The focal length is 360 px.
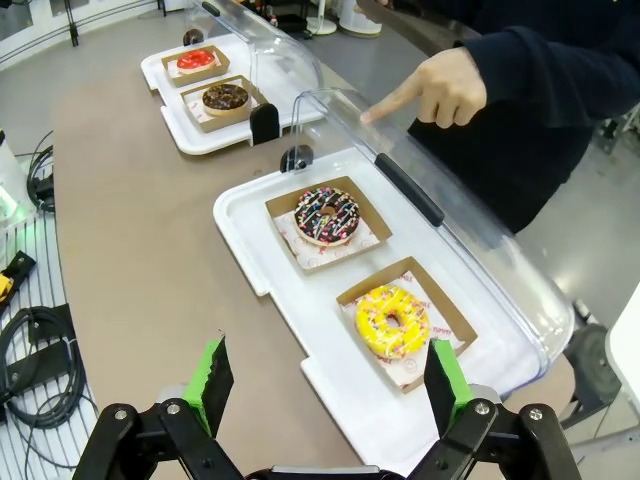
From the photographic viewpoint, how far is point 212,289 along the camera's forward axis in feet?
1.53

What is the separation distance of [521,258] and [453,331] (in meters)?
0.17

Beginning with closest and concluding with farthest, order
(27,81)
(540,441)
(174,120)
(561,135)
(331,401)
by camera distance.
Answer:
(540,441) → (331,401) → (561,135) → (174,120) → (27,81)

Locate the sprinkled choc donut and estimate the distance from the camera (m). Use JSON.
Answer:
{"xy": [327, 213], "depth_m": 0.514}

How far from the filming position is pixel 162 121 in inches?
25.77

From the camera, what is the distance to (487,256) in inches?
11.89

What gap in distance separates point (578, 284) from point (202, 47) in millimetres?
2089

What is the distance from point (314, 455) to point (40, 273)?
25.54 inches

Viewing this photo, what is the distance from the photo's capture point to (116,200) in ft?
1.75

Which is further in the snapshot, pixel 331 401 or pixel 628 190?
pixel 628 190

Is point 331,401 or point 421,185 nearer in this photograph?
point 421,185

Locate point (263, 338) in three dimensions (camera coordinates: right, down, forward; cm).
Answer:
(-7.0, 11.2, 43.6)

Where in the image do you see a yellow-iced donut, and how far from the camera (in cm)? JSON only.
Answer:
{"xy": [392, 321], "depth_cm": 44.7}

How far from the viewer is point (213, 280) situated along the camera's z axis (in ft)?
1.55

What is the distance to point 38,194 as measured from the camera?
0.67 meters

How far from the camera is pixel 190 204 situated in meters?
0.54

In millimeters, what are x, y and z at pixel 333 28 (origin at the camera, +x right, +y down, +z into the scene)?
(119, -2003, 2893)

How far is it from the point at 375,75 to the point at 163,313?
2555 mm

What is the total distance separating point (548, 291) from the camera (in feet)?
1.00
